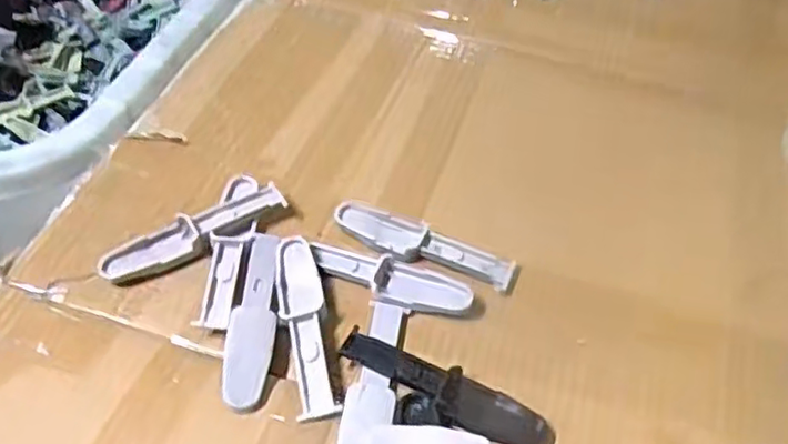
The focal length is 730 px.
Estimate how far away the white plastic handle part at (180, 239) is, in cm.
39.9
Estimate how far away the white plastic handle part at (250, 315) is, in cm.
36.7
